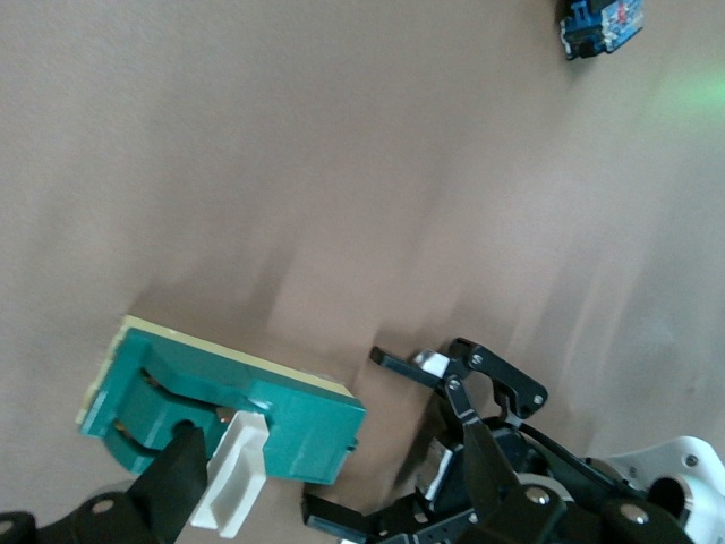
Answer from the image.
> Measure the gap from the fingertips to the lever near (232, 476). Give it in inches.
1.5 in.
